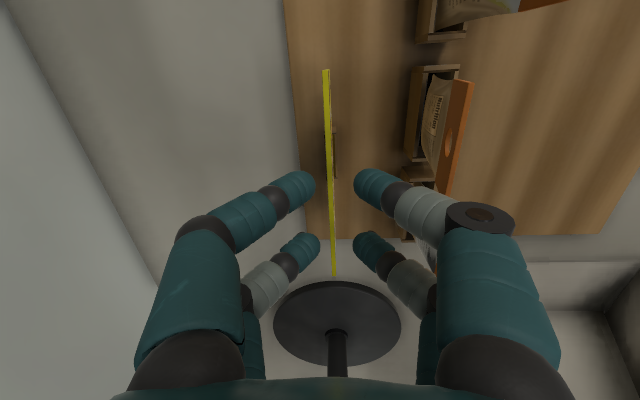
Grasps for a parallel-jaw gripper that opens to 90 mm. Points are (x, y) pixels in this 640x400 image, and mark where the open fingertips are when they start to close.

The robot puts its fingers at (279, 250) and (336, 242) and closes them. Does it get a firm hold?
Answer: No

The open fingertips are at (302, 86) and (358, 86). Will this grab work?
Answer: No

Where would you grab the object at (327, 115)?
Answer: [[313, 175], [350, 174]]

